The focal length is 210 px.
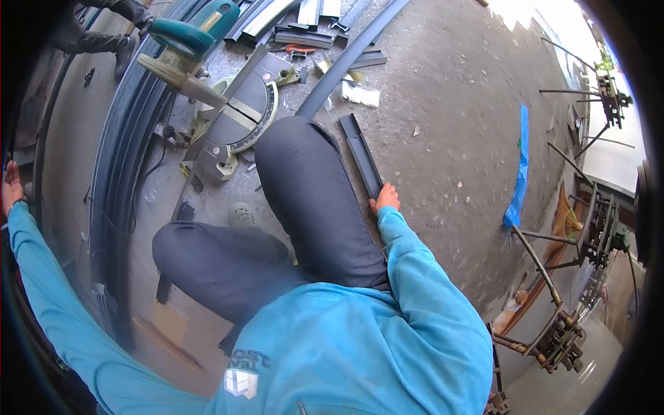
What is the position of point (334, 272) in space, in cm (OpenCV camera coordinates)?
(1.4, 10.7, 37.7)

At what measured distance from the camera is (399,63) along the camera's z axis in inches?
24.93

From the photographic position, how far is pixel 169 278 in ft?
1.10

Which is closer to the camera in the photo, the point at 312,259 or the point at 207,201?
the point at 312,259

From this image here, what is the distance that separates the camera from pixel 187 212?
69.2 centimetres

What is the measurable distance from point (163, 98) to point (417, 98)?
3.166 feet

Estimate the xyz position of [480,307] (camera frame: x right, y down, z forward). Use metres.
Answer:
(0.988, 0.604, 1.007)

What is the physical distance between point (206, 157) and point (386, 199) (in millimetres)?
612

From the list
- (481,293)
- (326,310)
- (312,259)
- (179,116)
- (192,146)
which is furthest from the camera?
(481,293)

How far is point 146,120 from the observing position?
0.52m

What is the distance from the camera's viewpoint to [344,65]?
57.0cm

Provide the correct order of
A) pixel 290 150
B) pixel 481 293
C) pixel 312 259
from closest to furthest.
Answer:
pixel 290 150, pixel 312 259, pixel 481 293

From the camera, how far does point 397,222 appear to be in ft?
1.77

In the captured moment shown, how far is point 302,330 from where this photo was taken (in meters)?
0.28

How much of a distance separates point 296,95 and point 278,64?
13.3 cm

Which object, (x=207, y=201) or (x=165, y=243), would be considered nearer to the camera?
(x=165, y=243)

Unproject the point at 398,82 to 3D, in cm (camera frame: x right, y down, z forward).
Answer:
(26.7, -49.3, 65.7)

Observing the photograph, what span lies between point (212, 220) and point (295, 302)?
0.56m

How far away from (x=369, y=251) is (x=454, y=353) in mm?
264

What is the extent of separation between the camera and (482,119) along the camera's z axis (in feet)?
2.30

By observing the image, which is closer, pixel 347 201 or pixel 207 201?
pixel 347 201

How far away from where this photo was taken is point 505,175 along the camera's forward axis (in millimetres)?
771

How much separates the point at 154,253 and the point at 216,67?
689 millimetres
